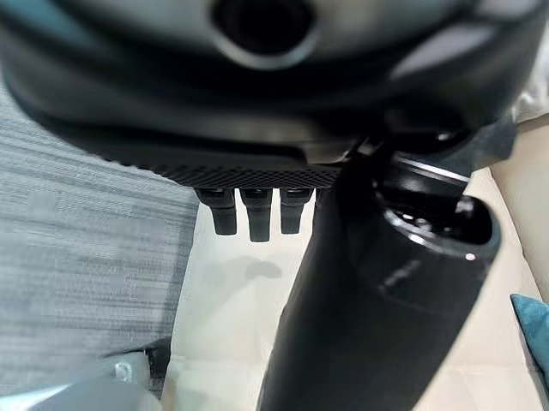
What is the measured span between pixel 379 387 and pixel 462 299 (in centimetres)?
3.7

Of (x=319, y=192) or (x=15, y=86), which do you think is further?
(x=319, y=192)

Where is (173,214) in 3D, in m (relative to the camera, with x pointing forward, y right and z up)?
(0.653, -0.284, 0.004)

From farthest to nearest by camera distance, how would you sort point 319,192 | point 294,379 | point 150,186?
point 150,186 > point 319,192 > point 294,379

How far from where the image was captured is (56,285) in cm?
51.4

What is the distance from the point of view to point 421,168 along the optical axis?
6.1 cm

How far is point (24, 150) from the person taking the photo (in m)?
0.565

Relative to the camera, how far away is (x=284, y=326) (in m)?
0.095

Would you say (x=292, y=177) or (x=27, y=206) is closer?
(x=292, y=177)

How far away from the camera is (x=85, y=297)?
529 millimetres

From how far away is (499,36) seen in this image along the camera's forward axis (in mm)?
44

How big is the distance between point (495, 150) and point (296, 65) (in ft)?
0.176

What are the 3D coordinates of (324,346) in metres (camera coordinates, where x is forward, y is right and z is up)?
(0.077, 0.011, -0.038)

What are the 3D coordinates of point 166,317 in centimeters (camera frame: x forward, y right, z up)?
(57.8, -26.6, -22.5)

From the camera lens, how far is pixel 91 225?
573 mm

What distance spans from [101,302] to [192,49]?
647mm

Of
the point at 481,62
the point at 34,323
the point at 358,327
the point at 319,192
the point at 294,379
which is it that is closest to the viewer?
the point at 481,62

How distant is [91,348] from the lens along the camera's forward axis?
1.665ft

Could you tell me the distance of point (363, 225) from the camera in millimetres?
62

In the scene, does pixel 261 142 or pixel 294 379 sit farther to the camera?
pixel 294 379

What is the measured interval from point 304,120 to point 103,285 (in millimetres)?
648

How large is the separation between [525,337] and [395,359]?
45.5cm

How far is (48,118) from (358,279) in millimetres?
84
